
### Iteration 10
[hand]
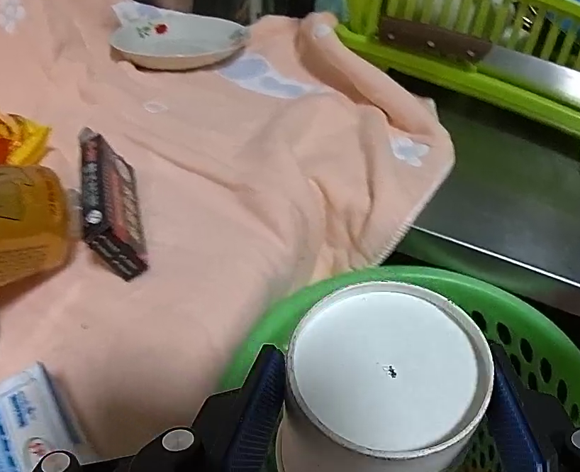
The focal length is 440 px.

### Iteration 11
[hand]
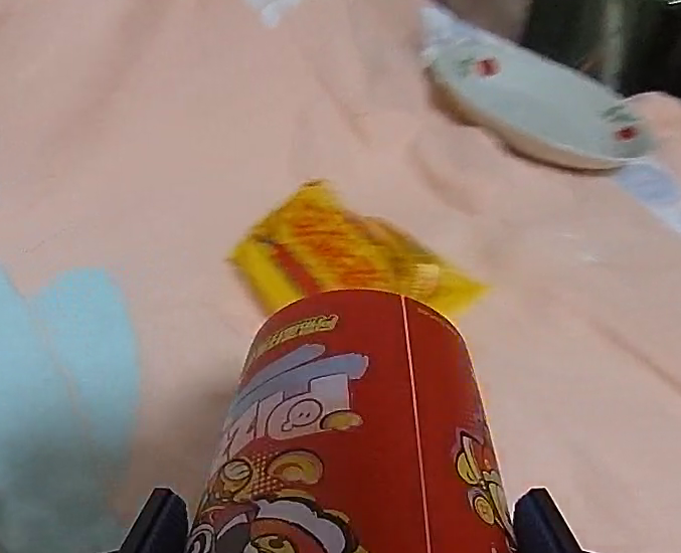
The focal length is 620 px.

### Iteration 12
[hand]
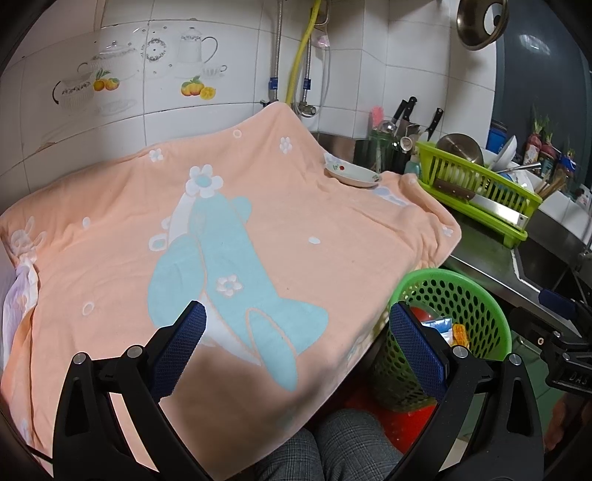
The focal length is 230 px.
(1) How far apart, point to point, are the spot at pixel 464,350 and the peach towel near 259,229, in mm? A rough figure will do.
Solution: 383mm
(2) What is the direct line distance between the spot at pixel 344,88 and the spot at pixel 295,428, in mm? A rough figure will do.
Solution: About 932mm.
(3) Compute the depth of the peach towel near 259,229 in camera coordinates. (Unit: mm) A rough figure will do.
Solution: Somewhere near 415mm.
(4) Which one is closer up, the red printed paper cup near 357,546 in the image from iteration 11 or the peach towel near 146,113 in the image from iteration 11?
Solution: The red printed paper cup, I think.
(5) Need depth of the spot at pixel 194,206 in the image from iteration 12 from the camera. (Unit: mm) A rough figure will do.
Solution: It's about 474mm away.
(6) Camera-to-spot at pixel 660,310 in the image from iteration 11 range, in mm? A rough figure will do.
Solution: Looks like 320mm.
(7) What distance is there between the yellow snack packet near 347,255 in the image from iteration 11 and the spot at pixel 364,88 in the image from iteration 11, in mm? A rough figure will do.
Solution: roughly 164mm
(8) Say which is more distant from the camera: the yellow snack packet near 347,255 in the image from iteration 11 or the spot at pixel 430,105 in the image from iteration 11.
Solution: The spot at pixel 430,105 in the image from iteration 11.
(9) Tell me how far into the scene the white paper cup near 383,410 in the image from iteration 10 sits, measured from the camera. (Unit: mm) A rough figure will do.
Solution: Roughly 95mm from the viewpoint.
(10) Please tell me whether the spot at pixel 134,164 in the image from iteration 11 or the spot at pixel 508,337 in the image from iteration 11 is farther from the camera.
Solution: The spot at pixel 134,164 in the image from iteration 11 is the farther one.
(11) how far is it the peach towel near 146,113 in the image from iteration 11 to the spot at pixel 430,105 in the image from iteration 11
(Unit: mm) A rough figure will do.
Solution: ~196mm
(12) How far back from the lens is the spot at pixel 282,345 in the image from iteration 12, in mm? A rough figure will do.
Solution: 229mm from the camera.
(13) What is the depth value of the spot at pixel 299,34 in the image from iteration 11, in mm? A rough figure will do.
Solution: It's roughly 369mm from the lens.
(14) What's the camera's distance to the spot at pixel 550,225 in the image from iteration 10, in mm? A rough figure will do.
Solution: Roughly 336mm from the viewpoint.
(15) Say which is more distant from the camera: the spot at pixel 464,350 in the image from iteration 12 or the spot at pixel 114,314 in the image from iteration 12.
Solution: I think the spot at pixel 114,314 in the image from iteration 12.
